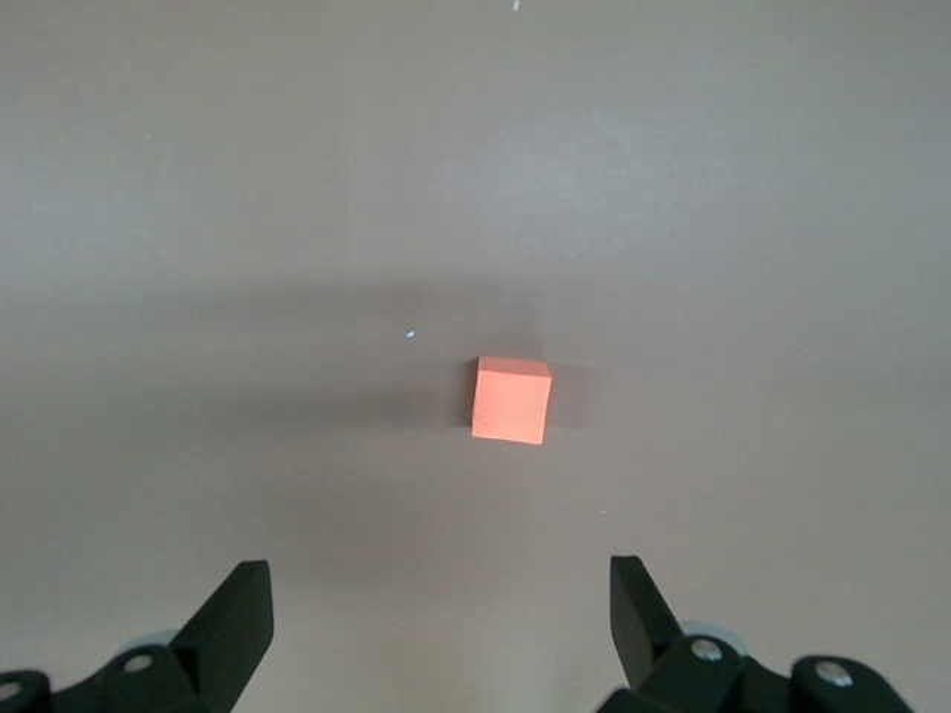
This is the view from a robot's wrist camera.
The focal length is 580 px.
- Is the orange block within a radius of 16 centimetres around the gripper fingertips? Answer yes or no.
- No
